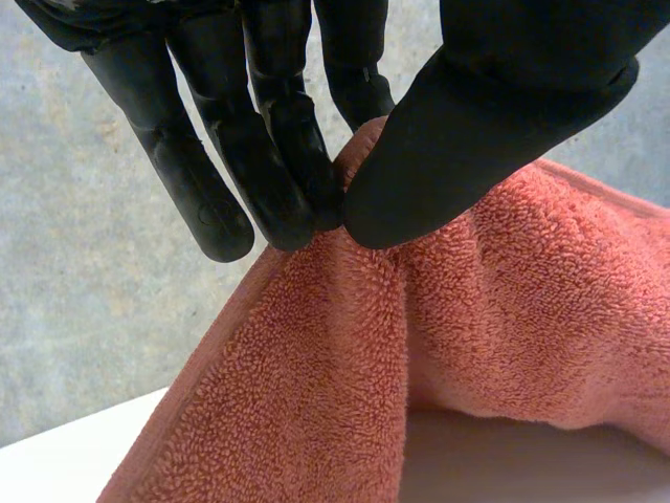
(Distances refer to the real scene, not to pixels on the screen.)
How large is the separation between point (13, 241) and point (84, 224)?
9.4 cm

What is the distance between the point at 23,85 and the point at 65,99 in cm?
5.2

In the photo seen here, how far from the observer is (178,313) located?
65.6 centimetres

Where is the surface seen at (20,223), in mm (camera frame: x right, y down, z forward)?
(-453, -45, 584)

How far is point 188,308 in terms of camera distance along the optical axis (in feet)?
2.17

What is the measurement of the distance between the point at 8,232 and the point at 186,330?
0.28 m

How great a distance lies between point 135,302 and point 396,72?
0.60 m

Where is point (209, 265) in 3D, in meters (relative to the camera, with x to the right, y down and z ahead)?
(-0.204, 0.017, 0.666)

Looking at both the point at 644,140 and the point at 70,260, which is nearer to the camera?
the point at 70,260

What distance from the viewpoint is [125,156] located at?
2.037ft

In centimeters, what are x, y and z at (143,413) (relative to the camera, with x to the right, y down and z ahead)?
(-26.9, 22.2, 57.1)

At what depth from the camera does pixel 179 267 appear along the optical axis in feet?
2.14

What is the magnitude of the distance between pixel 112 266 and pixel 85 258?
3.9cm

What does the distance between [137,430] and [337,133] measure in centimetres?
54.6

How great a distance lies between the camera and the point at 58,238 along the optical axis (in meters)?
0.60

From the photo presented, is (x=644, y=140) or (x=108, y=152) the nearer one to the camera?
(x=108, y=152)

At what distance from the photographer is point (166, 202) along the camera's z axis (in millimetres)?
642

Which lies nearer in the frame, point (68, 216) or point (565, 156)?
point (68, 216)

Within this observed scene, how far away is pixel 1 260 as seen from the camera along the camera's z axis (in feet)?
1.90

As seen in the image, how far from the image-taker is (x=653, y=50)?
94.1 cm

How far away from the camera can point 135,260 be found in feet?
2.08
